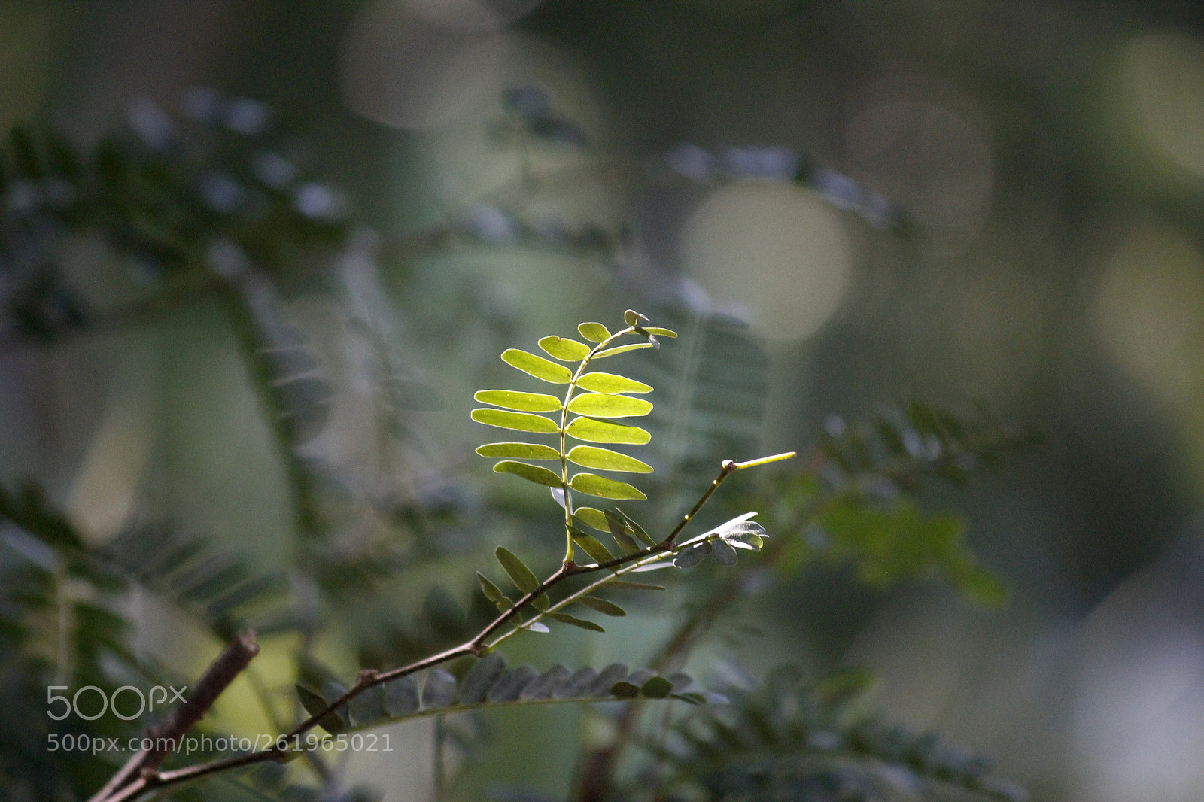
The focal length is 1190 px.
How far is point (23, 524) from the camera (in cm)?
37.5
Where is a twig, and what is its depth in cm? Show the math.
Location: (412, 669)
Edges: (94, 798), (792, 452)
Span in pixels = √((792 - 94)² + (798 - 452)²) = 779 px
Real span ≈ 16.1 cm
Distance from the camera = focal length · real span / span in pixels = 1190 · 16.1 / 779 = 24.6 cm
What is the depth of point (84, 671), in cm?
37.2
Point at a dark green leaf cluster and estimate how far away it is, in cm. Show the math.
Location: (493, 691)
Edges: (301, 702), (724, 699)
Span in pixels = √((724 - 301)² + (702 - 699)²) = 423 px
Real span ≈ 9.5 cm
Distance from the camera = focal length · real span / span in pixels = 1190 · 9.5 / 423 = 26.7 cm
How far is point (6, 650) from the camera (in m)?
0.396
